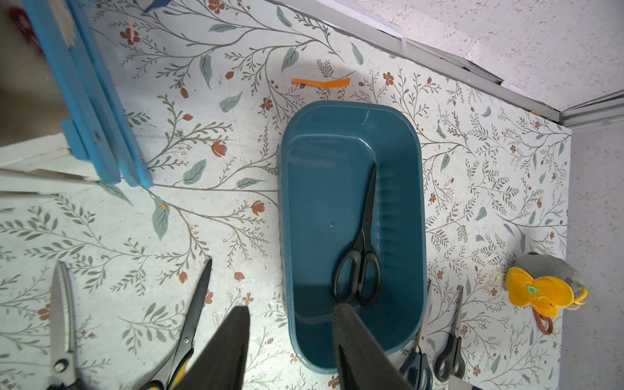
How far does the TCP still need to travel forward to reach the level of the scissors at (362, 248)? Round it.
It's 17 cm.
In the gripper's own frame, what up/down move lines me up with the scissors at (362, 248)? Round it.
Shift 10 cm down.
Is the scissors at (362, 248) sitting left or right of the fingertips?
Looks like right.
